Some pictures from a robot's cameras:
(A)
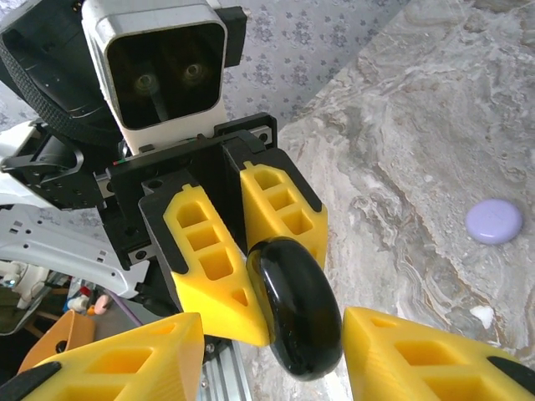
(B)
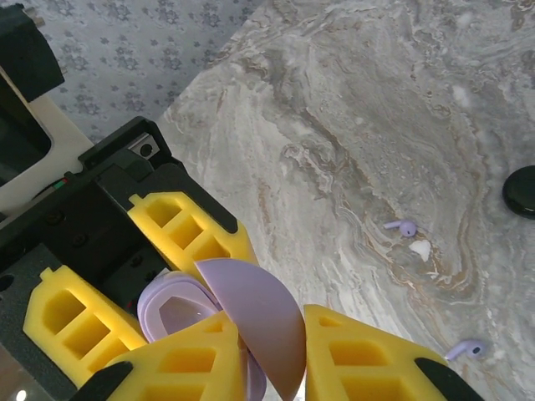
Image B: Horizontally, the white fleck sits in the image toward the right.
